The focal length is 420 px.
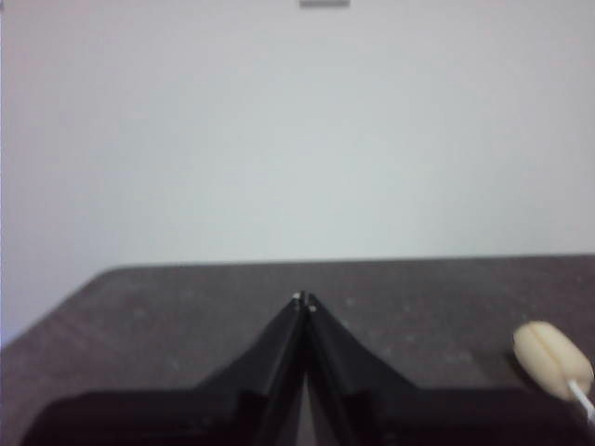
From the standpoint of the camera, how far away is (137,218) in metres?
0.781

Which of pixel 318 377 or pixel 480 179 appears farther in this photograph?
pixel 480 179

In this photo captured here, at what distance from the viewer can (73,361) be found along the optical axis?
0.496 m

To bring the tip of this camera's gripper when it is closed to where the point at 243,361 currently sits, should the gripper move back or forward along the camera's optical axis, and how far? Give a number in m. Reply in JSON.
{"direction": "back", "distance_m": 0.033}

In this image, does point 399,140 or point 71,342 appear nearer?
point 71,342

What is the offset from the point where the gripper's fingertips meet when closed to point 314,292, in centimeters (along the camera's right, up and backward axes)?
(1.6, -8.2, -56.2)

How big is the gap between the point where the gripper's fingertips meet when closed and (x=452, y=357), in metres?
0.427

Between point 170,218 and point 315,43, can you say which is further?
point 170,218

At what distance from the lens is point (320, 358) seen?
9.4 cm

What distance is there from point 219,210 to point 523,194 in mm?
563

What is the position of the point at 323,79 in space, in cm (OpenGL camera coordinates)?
(3.4, 25.0, -73.2)

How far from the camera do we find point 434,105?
0.745 m

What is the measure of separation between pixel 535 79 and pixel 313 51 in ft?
1.275

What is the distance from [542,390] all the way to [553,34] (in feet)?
1.980

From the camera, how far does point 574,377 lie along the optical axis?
391 millimetres

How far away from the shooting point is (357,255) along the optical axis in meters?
0.805

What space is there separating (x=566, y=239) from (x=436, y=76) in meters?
0.400

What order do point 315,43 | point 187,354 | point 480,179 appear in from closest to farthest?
point 187,354 → point 315,43 → point 480,179

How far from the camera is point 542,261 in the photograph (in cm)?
81.1

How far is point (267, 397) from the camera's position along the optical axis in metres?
0.075

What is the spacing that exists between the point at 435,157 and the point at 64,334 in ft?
2.129

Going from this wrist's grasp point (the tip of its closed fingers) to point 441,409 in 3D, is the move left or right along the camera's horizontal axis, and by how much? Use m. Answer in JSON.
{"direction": "right", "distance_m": 0.016}

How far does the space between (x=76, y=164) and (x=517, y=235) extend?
0.820 meters

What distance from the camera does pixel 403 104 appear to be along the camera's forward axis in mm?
744

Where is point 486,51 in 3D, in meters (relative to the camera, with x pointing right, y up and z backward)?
(0.312, 0.295, -0.727)

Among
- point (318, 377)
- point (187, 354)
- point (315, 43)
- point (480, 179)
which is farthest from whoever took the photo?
point (480, 179)

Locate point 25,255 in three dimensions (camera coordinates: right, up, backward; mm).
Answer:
(-521, -61, -793)
